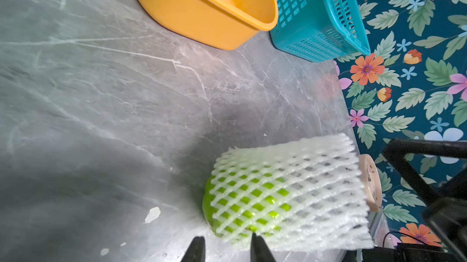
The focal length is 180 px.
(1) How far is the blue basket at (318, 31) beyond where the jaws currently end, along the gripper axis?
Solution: roughly 25.9 centimetres
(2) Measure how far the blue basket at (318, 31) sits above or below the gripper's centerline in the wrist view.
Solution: up 10.4 centimetres
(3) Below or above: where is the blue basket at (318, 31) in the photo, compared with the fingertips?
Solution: above
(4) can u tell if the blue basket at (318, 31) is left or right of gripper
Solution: right
